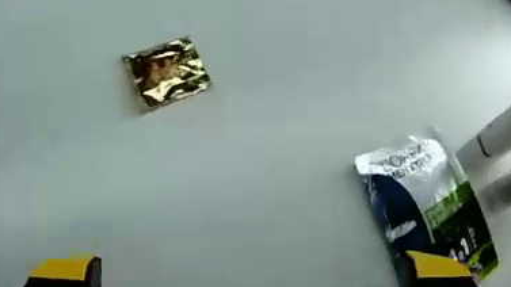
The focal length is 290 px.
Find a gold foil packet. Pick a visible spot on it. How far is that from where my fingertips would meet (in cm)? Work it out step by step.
Where the fingertips would meet: pixel (243, 238), depth ≈ 12.4 cm
Gold foil packet: pixel (168, 73), depth ≈ 22.6 cm
Forward = object depth − fingertip depth = 22.6 − 12.4 = 10.2 cm
Right of the fingertips ≈ -6.3 cm
Down from the fingertips ≈ -9.5 cm
Distance = √(forward² + right² + down²) = √(10.2² + (-6.3)² + (-9.5)²) = 15.3 cm
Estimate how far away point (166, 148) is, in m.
0.20
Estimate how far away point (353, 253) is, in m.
0.18
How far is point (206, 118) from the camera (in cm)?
21.1
